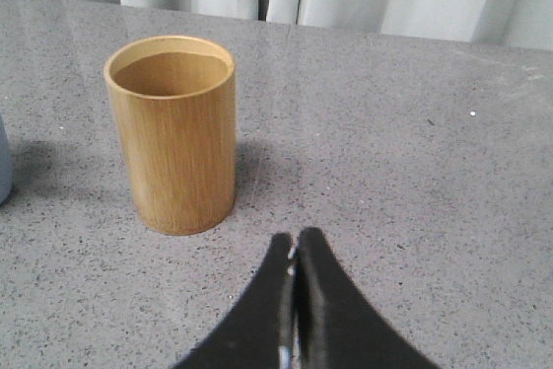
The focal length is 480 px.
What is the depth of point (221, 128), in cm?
32.3
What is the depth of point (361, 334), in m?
0.071
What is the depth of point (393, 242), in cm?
38.0
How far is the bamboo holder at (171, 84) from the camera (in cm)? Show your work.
Real size ≈ 14.5 cm
Edge pixels: (168, 35), (173, 234)
Size in the image = √((173 - 168)² + (234 - 35)²) = 199 px
Depth = focal length × real size / size in the image = 480 × 14.5 / 199 = 35.0 cm
